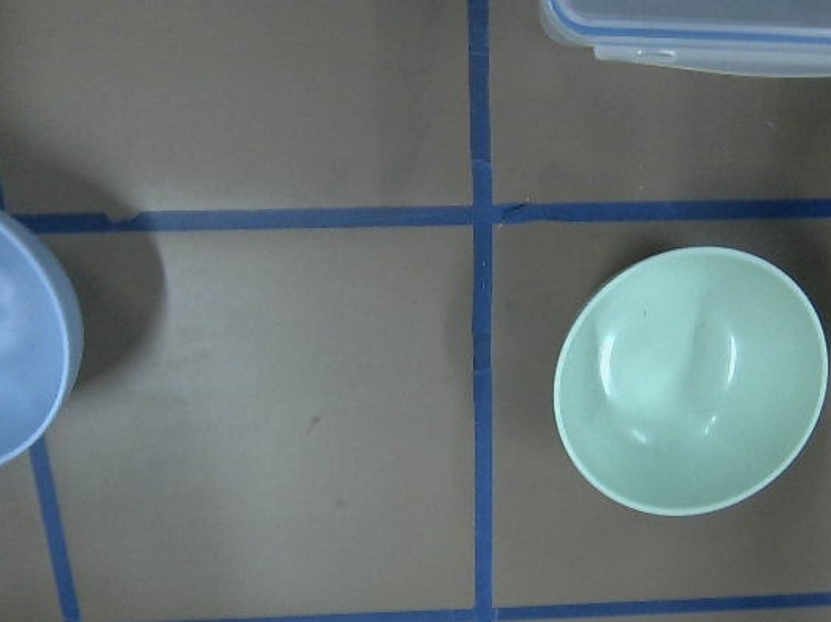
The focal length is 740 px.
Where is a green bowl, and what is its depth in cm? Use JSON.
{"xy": [690, 386], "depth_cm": 41.3}
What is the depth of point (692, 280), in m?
0.384
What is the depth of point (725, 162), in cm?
38.1
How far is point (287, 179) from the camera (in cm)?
37.1
